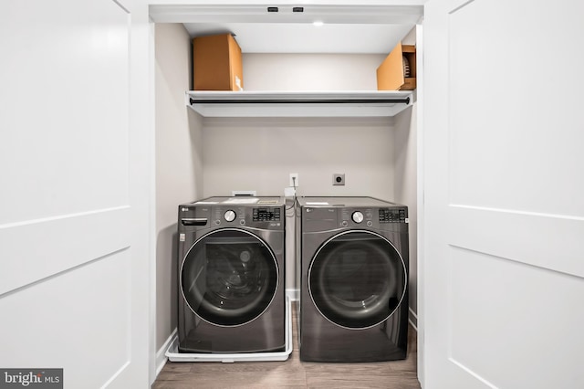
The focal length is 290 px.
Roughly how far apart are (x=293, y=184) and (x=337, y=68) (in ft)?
3.57

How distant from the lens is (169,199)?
1.80 meters

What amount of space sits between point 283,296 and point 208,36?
194 cm

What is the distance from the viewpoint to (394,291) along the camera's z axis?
1684 millimetres

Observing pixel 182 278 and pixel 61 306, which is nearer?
pixel 61 306

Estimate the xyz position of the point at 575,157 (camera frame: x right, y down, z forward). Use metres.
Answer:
(0.82, -0.11, 0.84)

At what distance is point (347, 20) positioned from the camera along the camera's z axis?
149 cm

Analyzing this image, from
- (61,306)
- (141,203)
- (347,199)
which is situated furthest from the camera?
(347,199)

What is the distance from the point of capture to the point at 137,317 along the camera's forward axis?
1.27 m

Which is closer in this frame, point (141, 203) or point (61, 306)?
point (61, 306)

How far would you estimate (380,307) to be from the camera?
1692mm

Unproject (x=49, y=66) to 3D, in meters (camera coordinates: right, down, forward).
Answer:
(-0.69, -0.36, 0.82)

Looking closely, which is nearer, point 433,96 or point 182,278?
point 433,96

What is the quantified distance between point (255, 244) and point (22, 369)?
42.1 inches

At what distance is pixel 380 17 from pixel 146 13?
1138mm

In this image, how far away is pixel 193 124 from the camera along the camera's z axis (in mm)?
2246

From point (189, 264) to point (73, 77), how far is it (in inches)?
43.3

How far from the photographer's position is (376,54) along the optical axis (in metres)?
2.52

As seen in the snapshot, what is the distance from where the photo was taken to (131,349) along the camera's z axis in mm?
1242

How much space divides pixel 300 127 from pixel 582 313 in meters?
2.06

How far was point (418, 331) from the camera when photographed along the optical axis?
149cm

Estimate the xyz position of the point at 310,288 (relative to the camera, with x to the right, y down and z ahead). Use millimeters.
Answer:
(108, 542, 1677)

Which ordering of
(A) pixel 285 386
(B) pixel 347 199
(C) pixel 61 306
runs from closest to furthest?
(C) pixel 61 306 → (A) pixel 285 386 → (B) pixel 347 199
